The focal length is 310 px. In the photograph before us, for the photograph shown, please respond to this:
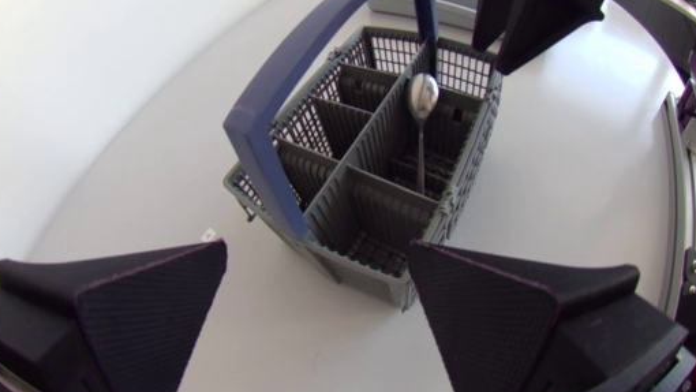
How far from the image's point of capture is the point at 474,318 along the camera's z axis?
75mm

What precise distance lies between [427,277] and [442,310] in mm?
14

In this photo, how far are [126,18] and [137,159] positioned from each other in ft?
0.930

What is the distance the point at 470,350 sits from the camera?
7.6 cm

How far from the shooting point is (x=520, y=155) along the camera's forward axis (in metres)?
0.314

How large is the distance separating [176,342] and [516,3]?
0.225m

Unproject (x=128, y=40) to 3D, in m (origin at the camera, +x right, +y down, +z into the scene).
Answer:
(-0.419, -0.295, 0.431)

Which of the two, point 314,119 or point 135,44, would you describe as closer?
point 314,119

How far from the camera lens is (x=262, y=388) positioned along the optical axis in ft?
0.795

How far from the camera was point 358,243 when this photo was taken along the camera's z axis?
11.28 inches

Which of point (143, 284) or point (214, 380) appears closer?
point (143, 284)

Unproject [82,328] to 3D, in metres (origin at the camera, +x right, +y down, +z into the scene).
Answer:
(-0.050, 0.028, 0.039)

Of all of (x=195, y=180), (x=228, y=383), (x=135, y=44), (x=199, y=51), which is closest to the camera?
(x=228, y=383)

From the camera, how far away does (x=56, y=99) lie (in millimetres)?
353

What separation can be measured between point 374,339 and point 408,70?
0.233 metres

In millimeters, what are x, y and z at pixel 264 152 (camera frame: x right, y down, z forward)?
(-36, -18, 128)

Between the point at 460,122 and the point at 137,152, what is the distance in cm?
50.4

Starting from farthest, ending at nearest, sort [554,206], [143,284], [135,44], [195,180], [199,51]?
1. [199,51]
2. [135,44]
3. [195,180]
4. [554,206]
5. [143,284]

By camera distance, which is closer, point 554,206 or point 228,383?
point 228,383

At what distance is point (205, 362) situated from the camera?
26.0 cm

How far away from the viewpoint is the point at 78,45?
1.138 ft

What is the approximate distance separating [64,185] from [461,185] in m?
0.683

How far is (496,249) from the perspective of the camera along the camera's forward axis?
27.1cm
